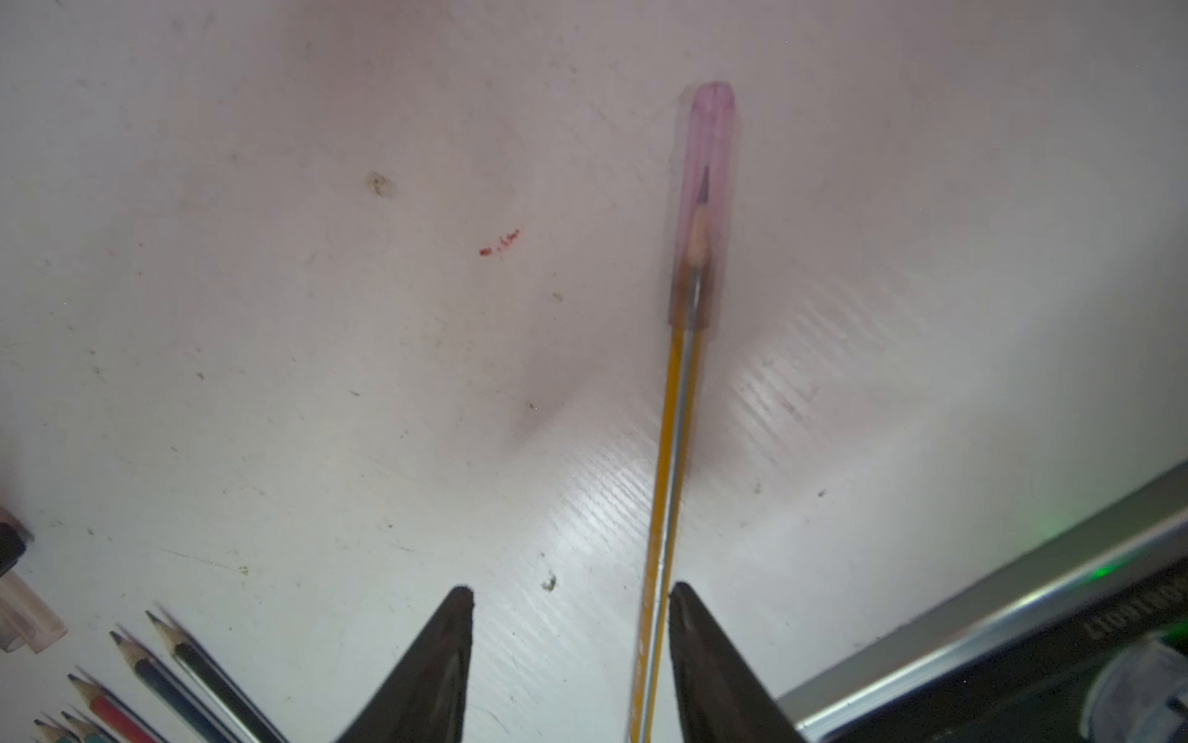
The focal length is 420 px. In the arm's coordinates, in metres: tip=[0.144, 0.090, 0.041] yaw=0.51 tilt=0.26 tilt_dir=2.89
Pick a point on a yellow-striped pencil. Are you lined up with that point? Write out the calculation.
Yellow-striped pencil: pixel (668, 451)
Where the gripper would land: (600, 511)
Error right in the image ≈ 0.019 m
Error up in the image ≈ 0.022 m
Image right, in the arm's axes = (cos(yaw), sin(yaw)) = (cos(0.51), sin(0.51)) = (0.873, 0.488)
Image up, in the arm's axes = (-sin(yaw), cos(yaw)) = (-0.488, 0.873)
Move = error right × image right + error up × image up = 0.019 × (0.873, 0.488) + 0.022 × (-0.488, 0.873) = (0.006, 0.028) m
Target = tip + move = (0.144, 0.090) + (0.006, 0.028) = (0.150, 0.118) m
Length of the move = √(0.006² + 0.028²) = 0.029 m
Lined up (within 0.02 m)? 0.029 ≥ 0.02, so no
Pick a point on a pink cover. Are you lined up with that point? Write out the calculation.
Pink cover: pixel (703, 193)
Where the gripper would land: (600, 511)
Error right in the image ≈ 0.024 m
Error up in the image ≈ 0.085 m
Image right, in the arm's axes = (cos(yaw), sin(yaw)) = (cos(0.51), sin(0.51)) = (0.873, 0.488)
Image up, in the arm's axes = (-sin(yaw), cos(yaw)) = (-0.488, 0.873)
Move = error right × image right + error up × image up = 0.024 × (0.873, 0.488) + 0.085 × (-0.488, 0.873) = (-0.021, 0.086) m
Target = tip + move = (0.144, 0.090) + (-0.021, 0.086) = (0.123, 0.176) m
Length of the move = √((-0.021)² + 0.086²) = 0.089 m
Lined up (within 0.02 m)? 0.089 ≥ 0.02, so no
